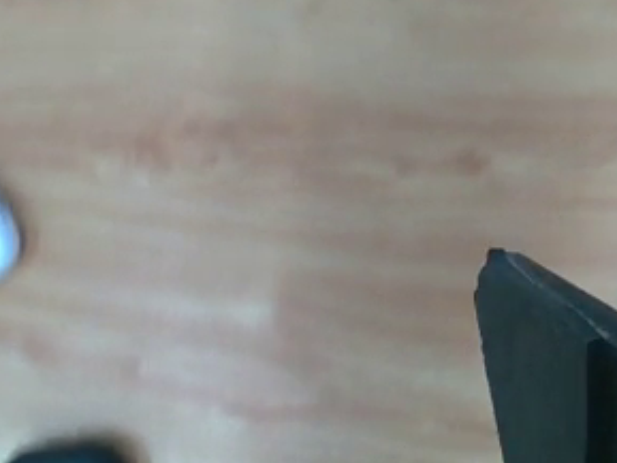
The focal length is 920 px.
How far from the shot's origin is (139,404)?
431 millimetres

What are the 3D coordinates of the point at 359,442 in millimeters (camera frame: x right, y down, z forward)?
(21, 90, 406)

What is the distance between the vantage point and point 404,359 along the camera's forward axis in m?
0.402

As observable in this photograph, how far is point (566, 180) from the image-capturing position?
38.6cm

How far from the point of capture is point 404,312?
0.402 metres

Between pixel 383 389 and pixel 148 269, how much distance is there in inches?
4.74

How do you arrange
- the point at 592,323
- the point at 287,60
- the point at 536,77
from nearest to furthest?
the point at 592,323, the point at 536,77, the point at 287,60

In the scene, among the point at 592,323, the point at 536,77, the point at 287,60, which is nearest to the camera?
the point at 592,323

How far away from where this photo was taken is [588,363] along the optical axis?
0.105m

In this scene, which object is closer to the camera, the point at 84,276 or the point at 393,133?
the point at 393,133

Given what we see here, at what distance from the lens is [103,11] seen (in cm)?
43.5

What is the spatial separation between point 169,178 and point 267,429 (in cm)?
12.3

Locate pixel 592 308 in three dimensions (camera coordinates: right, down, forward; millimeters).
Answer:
(34, 9, 115)

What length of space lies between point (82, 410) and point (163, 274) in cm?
7.8

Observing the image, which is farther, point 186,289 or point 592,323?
point 186,289

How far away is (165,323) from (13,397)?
89 millimetres

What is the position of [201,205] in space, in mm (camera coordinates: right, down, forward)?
(-50, -12, 423)

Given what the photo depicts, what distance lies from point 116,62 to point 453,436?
22.9 cm

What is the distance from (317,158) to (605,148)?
0.120 meters

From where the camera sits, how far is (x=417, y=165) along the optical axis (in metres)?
0.400

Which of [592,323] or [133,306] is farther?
[133,306]

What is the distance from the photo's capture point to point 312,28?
16.17 inches

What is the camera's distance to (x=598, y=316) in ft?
0.372
